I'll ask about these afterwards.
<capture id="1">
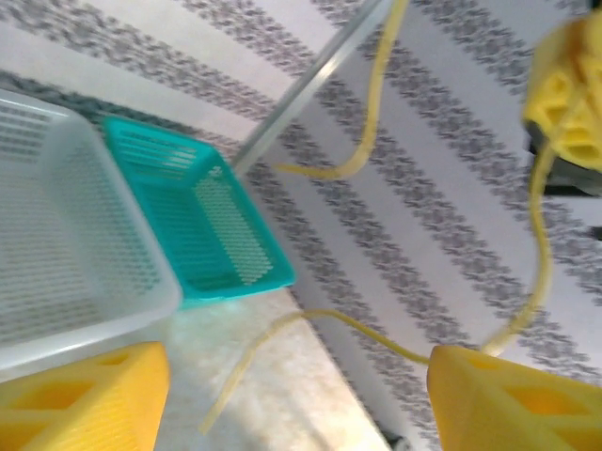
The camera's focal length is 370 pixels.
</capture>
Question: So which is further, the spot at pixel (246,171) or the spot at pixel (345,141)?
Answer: The spot at pixel (246,171).

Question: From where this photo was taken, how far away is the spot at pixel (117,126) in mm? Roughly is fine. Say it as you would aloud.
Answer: Five hundred ninety-seven millimetres.

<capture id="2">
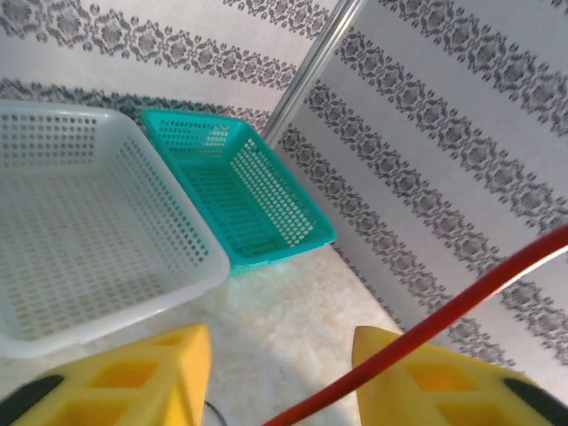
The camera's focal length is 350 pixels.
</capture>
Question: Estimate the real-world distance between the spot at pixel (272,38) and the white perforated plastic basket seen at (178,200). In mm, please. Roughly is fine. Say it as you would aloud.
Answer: Four hundred twenty-eight millimetres.

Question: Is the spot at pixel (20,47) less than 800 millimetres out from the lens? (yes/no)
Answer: Yes.

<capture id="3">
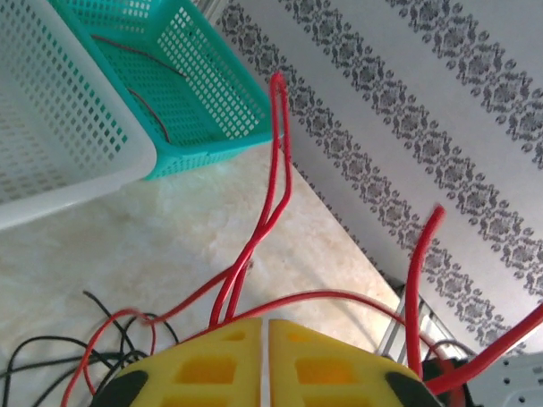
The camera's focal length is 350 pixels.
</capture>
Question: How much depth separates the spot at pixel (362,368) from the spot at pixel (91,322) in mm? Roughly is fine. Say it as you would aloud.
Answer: Two hundred sixty millimetres.

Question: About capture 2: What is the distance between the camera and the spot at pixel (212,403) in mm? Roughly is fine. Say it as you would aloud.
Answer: Seventy-nine millimetres.

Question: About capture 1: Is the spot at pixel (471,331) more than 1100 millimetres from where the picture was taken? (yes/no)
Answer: No.

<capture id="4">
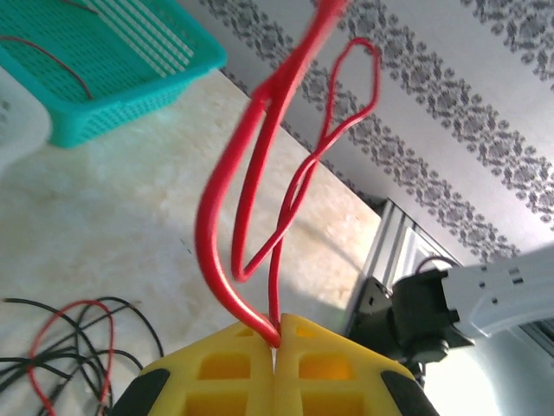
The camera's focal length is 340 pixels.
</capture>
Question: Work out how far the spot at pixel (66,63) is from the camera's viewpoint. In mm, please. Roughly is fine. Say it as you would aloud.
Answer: Four hundred forty-one millimetres.

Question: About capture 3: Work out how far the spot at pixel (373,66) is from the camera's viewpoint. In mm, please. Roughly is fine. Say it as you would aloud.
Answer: Six hundred forty-six millimetres.

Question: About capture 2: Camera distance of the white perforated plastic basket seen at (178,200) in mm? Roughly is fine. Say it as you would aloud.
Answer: Five hundred three millimetres.

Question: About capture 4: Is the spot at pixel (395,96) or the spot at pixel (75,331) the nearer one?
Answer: The spot at pixel (75,331).

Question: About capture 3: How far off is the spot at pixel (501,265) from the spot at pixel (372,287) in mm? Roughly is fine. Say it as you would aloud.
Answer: Two hundred thirty millimetres.

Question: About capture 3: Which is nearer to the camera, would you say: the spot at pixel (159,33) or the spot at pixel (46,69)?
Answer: The spot at pixel (46,69).

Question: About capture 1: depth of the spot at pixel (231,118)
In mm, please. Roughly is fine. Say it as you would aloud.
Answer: Eight hundred twenty-four millimetres.

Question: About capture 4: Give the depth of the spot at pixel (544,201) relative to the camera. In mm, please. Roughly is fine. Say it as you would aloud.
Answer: Five hundred sixty-three millimetres.

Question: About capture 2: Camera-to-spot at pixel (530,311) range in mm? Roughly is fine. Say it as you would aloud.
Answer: Six hundred thirty-one millimetres.

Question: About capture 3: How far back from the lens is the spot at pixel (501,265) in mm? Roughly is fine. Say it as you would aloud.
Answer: Six hundred twenty-nine millimetres.

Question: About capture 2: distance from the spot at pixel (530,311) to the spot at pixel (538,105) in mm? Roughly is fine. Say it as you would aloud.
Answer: Three hundred sixty-four millimetres.

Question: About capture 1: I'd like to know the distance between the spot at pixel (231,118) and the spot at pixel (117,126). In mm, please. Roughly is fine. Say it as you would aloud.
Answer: Two hundred eighty-four millimetres.

